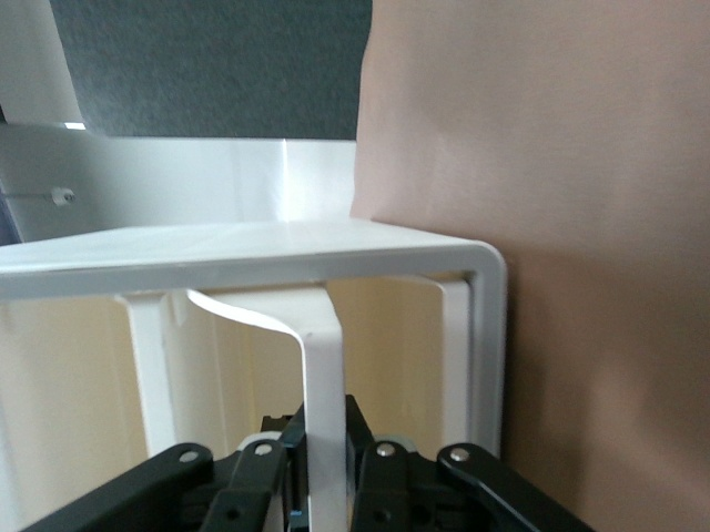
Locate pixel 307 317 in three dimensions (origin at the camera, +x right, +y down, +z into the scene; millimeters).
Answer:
(-17, 16, 145)

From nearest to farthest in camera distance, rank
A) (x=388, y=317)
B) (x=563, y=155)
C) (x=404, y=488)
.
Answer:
(x=404, y=488) → (x=563, y=155) → (x=388, y=317)

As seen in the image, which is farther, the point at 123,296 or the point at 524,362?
the point at 524,362

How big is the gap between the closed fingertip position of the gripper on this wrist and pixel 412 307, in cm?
7.8

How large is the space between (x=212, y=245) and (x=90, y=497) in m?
0.141

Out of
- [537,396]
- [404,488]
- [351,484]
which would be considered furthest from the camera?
[537,396]

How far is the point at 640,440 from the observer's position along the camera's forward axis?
5.05 inches

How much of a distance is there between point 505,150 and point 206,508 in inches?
7.31

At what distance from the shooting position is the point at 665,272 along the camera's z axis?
11.8cm

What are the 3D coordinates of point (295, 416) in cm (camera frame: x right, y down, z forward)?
(-2.1, 4.8, 14.1)

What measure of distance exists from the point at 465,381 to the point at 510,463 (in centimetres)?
4.7

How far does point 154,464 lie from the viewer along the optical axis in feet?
0.360

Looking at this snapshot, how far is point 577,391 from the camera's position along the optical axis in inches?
6.17

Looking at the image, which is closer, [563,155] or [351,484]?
[351,484]

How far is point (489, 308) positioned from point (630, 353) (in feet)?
0.219

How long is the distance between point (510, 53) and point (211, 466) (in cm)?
20.4

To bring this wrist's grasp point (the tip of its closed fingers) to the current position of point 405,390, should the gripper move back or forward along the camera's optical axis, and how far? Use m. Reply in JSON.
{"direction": "forward", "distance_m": 0.068}

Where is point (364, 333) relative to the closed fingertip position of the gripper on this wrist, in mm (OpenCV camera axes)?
(14, -28, 69)

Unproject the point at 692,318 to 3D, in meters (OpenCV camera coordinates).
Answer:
(0.087, 0.012, 0.111)

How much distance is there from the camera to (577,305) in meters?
0.155

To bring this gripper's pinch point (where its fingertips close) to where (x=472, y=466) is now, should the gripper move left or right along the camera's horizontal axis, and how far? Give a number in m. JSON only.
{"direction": "right", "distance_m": 0.039}

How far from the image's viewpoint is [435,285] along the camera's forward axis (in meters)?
0.199

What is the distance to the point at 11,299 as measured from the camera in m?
0.161

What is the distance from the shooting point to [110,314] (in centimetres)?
27.3

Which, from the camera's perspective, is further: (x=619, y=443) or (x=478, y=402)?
(x=478, y=402)

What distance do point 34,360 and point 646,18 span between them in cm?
26.7

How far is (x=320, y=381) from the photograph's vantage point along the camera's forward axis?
0.130 meters
